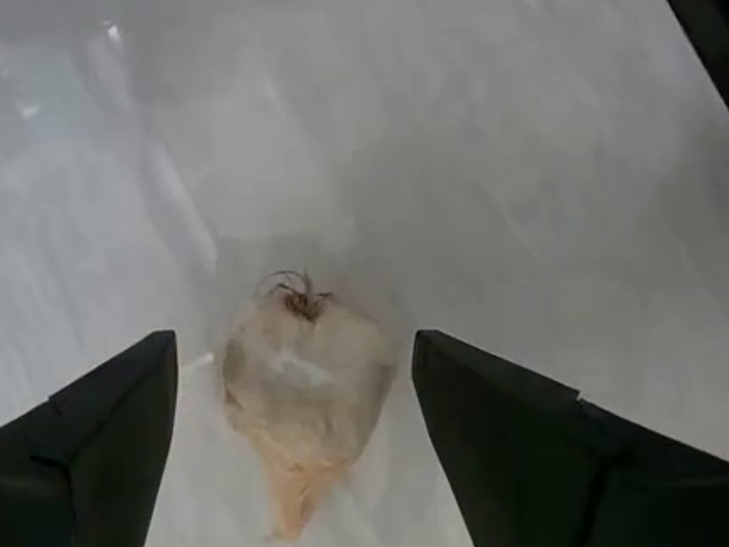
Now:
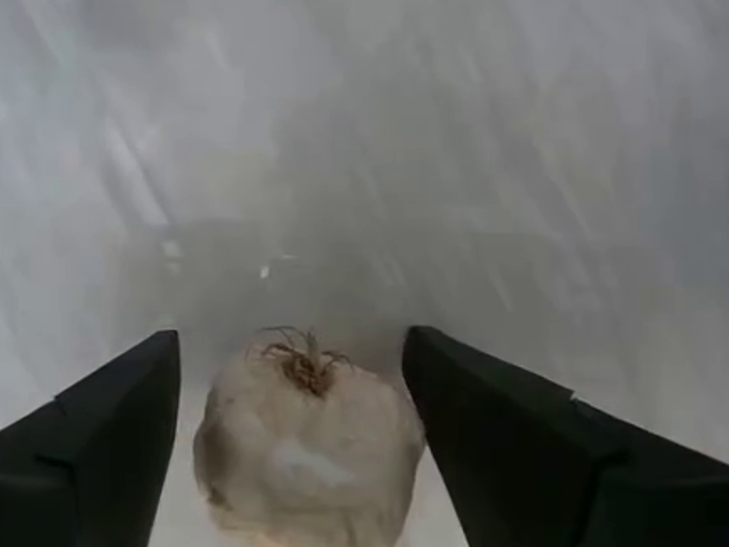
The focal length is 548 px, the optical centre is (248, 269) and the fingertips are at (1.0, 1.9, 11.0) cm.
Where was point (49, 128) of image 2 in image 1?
[107, 165]
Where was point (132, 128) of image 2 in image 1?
[183, 164]
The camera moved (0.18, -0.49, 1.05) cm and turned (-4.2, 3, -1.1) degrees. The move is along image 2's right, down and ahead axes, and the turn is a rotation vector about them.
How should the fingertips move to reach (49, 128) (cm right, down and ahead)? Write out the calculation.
Match in image 1: (107, 165)
Lens distortion: small
With the camera's turn undone = (107, 165) rotated by (4.2, -3, 1.1) degrees = (76, 118)
Parallax in x = 76 - 49 = 27 px
Pixels from centre = 76 - 248 = -172 px
Depth = (focal length * move right - pixels from centre * move ahead) / parallax = (548 * 0.18 - (-172) * 1.05) / 27 = (98.64 - (-180.6)) / 27 = 279.24 / 27 = 10.3 cm
Right of the camera = (x - centre x) * depth / focal length = (49 - 248) * 10.3 / 548 = -3.7 cm
Down from the camera = (y - centre y) * depth / focal length = (128 - 269) * 10.3 / 548 = -2.7 cm
Offset = (right, down, depth) - fingertips = (-3.7, -2.7, 10.3) - (1.0, 1.9, 11.0) = (-4.7, -4.6, -0.7) cm
Would closing now pinch that exact spot? no
